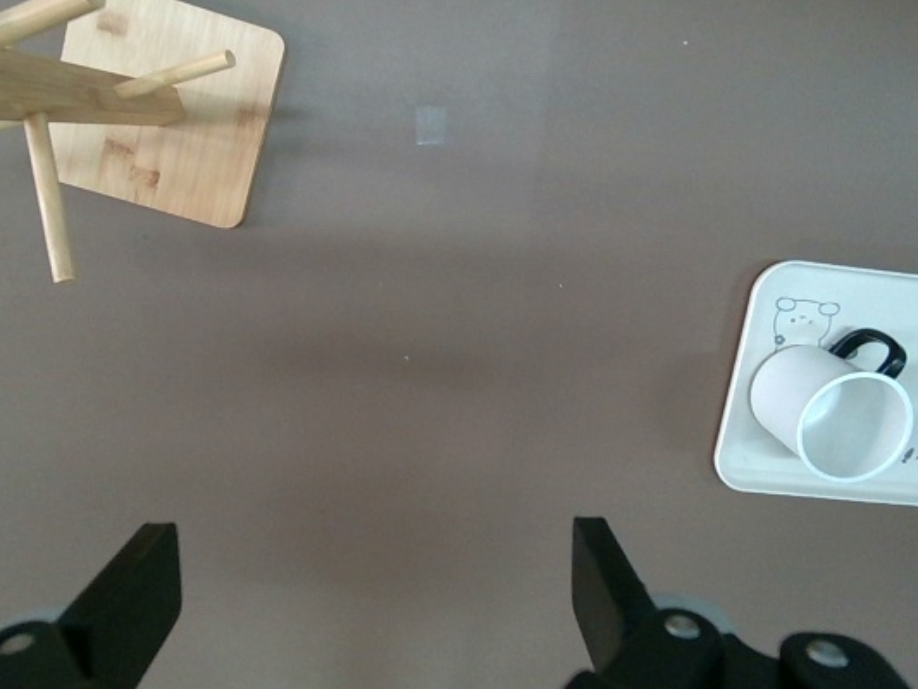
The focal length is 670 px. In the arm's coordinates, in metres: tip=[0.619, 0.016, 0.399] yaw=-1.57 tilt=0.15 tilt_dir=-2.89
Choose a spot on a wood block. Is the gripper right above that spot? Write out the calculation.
Wood block: at (188, 167)
Where the gripper would land: (392, 247)
Offset right in the image ≈ -0.161 m
Offset up in the image ≈ 0.069 m
Image right, in the arm's axes = (cos(yaw), sin(yaw)) = (cos(-1.57), sin(-1.57)) = (0.001, -1.000)
Image up, in the arm's axes = (-sin(yaw), cos(yaw)) = (1.000, 0.001)
Move = offset right × image right + offset up × image up = -0.161 × (0.001, -1.000) + 0.069 × (1.000, 0.001) = (0.069, 0.161) m
Goal = tip + move = (0.619, 0.016) + (0.069, 0.161) = (0.688, 0.177) m
Distance to move = √(0.069² + 0.161²) = 0.175 m
Lined up (within 0.02 m)? 0.175 ≥ 0.02, so no
